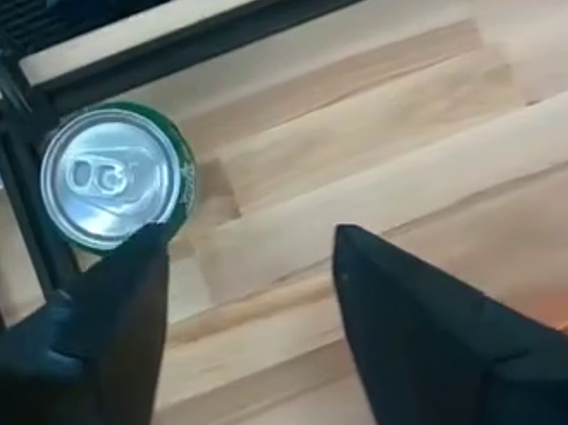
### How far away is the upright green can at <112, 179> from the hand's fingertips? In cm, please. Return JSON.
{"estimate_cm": 11.4}

